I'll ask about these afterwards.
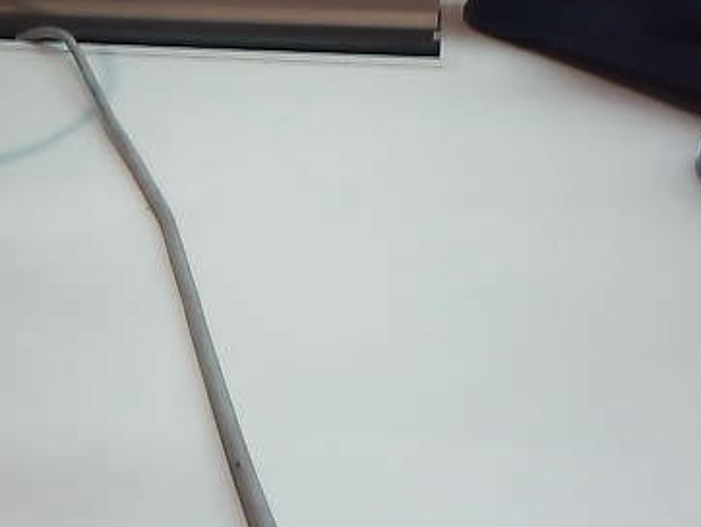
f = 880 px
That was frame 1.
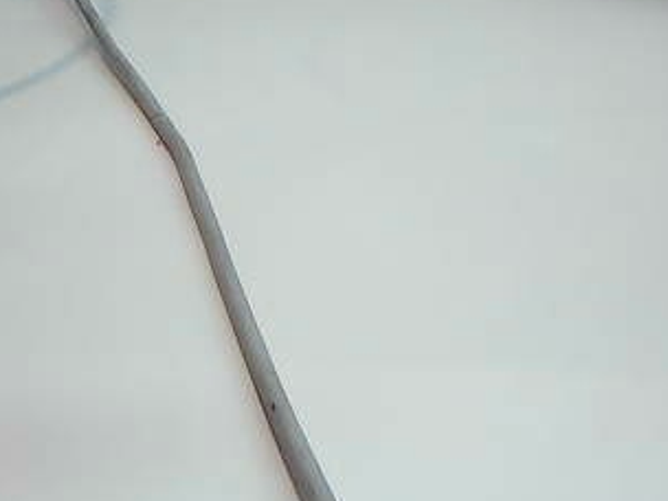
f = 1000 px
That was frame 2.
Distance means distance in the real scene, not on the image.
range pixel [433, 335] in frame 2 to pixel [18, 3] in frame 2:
14.6 in
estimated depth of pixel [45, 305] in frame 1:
14.8 in
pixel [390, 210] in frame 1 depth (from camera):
17.6 in
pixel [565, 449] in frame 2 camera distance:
10.8 in
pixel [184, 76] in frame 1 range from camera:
22.7 in
